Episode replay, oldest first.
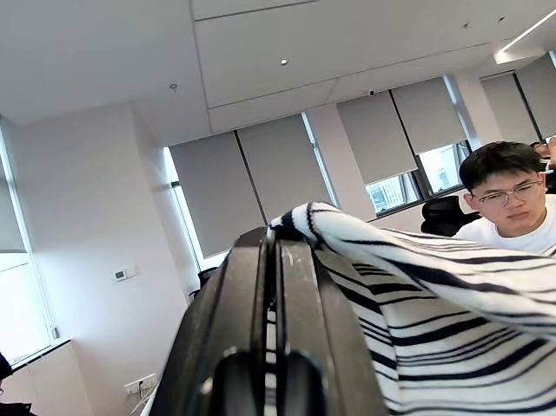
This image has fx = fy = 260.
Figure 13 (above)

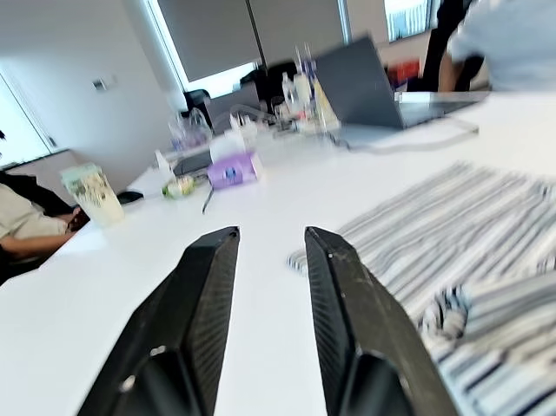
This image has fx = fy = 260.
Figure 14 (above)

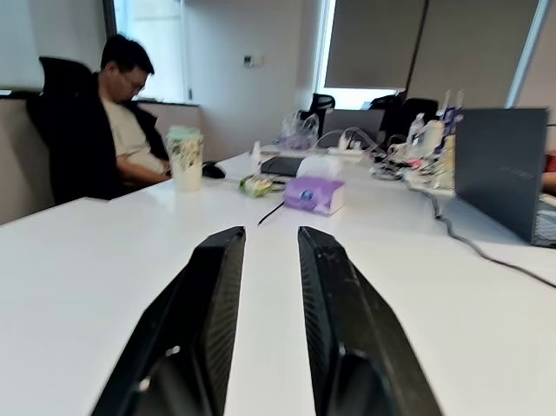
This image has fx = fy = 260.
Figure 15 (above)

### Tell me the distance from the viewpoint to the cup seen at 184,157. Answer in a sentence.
The depth is 64.7cm.

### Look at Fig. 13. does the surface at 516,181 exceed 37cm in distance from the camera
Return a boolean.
True

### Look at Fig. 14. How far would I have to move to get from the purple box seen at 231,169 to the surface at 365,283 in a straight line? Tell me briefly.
Around 62.6cm, point to point.

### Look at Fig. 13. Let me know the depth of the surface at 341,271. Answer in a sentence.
It's roughly 10.8cm from the lens.

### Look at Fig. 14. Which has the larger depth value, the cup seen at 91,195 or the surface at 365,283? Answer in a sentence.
The cup seen at 91,195 is the more distant one.

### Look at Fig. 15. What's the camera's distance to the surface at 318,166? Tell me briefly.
Estimated at 64.9cm.

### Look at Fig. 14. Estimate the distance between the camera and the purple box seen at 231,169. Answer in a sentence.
That's 65.6cm.

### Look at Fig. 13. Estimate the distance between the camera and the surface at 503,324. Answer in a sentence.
I'd estimate 8.8cm.

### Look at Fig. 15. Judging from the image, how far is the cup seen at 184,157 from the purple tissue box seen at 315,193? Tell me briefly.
Just about 33.5cm.

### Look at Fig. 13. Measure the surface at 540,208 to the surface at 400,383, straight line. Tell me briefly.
Best guess: 94.9cm.

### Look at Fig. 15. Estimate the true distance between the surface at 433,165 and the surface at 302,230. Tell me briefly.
Around 113.8cm.

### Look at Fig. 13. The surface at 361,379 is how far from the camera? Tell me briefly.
Somewhere near 5.0cm.

